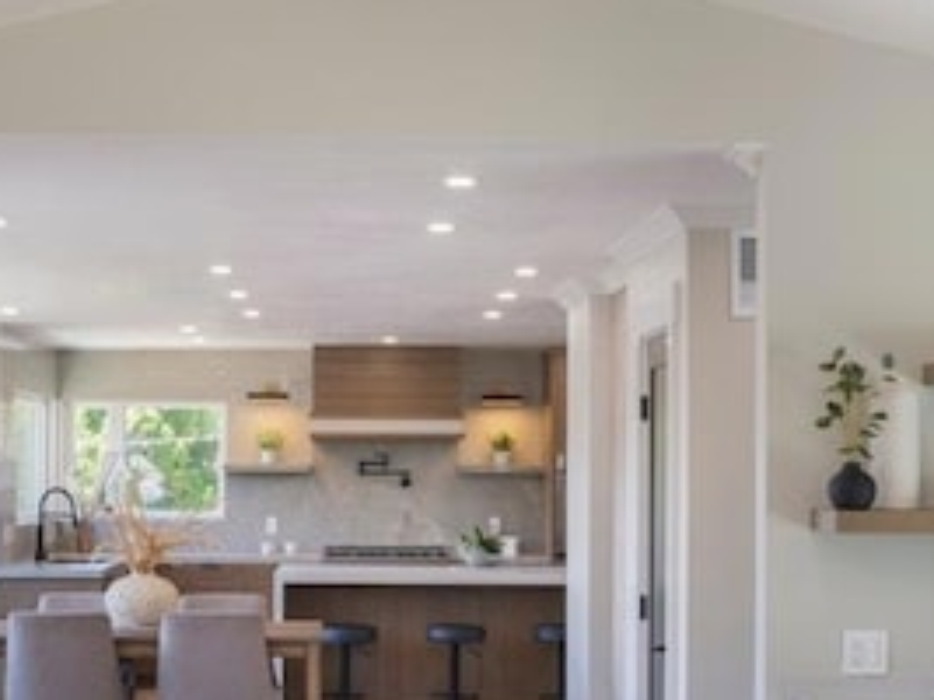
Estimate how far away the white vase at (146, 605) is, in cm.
746.1
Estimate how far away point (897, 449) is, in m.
4.07
